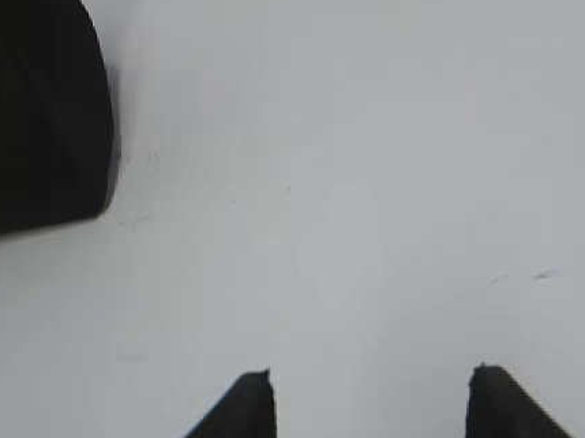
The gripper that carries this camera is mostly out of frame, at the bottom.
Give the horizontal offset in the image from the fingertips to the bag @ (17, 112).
Left: 177 mm.
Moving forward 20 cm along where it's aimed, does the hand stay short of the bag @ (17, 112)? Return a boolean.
True
